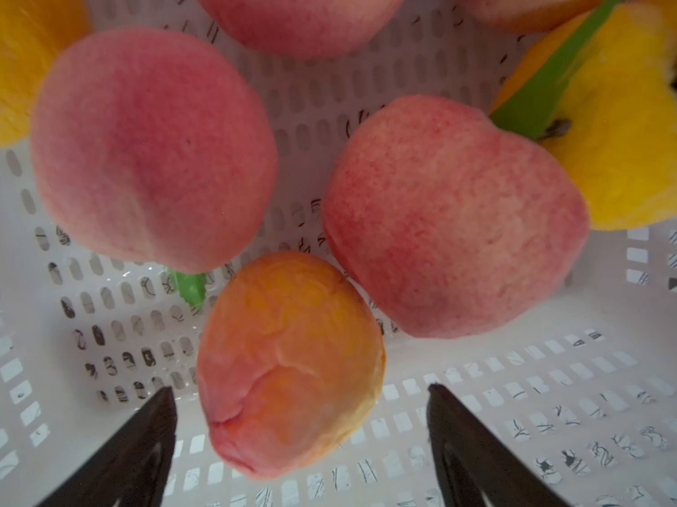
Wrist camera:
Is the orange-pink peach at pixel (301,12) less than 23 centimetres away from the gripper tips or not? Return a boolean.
True
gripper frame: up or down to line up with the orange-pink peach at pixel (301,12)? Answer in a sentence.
Move up.
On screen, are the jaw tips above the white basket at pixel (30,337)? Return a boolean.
False.
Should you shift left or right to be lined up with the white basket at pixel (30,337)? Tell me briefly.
Left for the white basket.
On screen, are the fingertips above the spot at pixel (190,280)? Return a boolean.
False.
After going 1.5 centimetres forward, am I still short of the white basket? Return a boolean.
True
